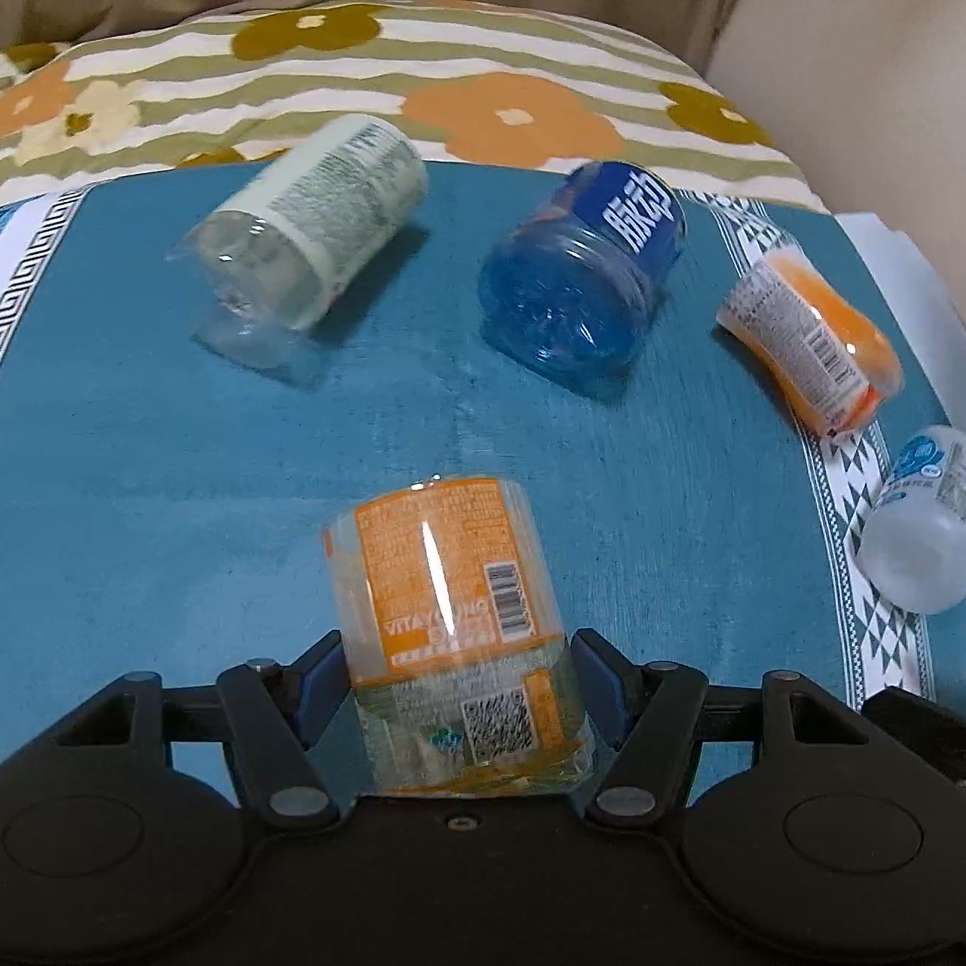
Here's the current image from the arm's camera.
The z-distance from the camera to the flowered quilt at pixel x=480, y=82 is 61.9 centimeters.
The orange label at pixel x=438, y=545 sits 12.0 centimeters from the camera.
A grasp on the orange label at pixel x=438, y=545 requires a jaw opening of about 3.4 centimeters.
